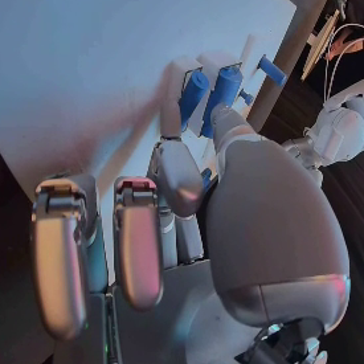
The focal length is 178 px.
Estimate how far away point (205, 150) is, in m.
0.300
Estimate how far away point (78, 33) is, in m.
0.061
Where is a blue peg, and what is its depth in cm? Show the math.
Location: (228, 91)
Edge pixels: (209, 95), (231, 104)
Apparent size = sqrt((231 - 209)^2 + (104 - 95)^2) = 24 px
Actual size: about 2.1 cm
Distance = focal length * actual size / apparent size = 178 * 2.1 / 24 = 15.6 cm
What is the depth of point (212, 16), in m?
0.123
